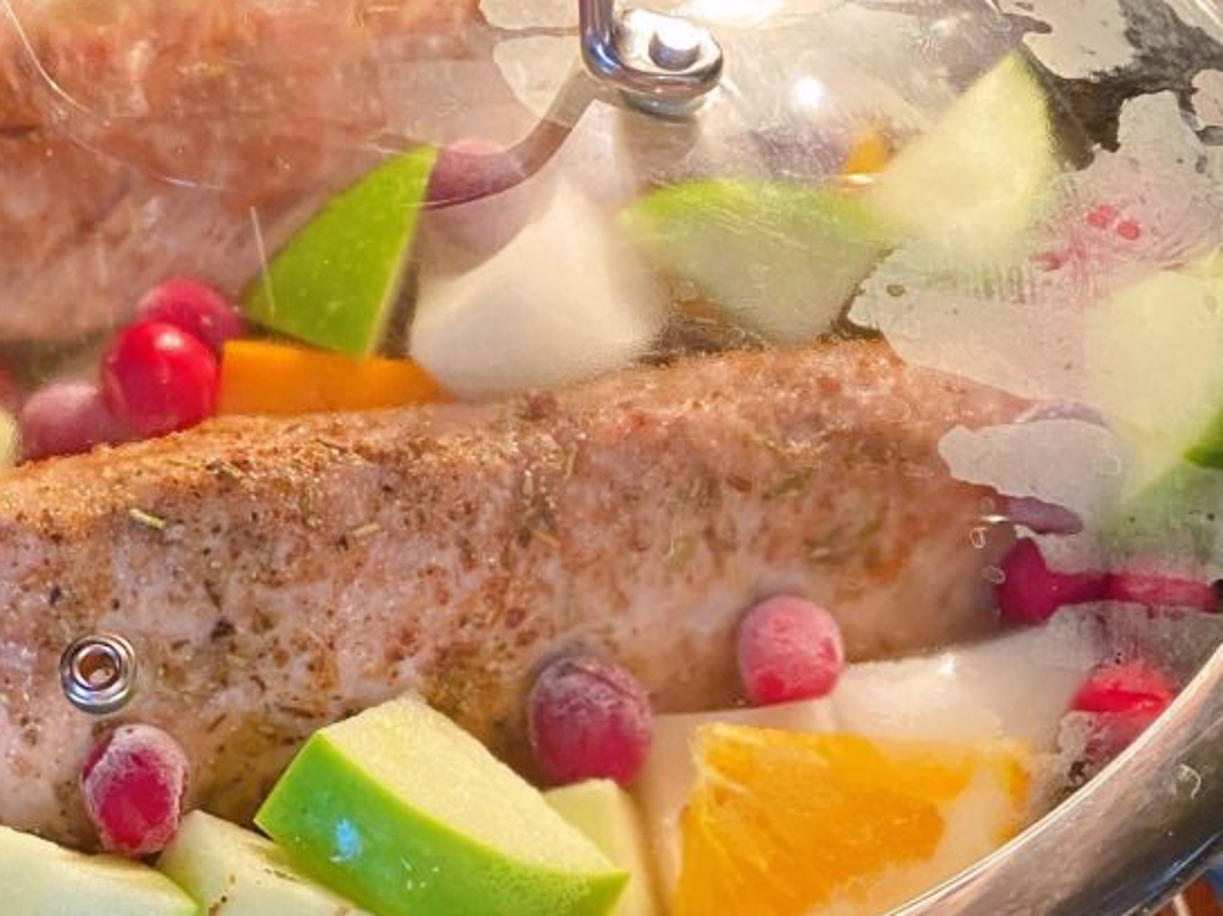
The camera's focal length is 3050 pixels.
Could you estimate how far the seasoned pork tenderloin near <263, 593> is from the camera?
43.1 cm
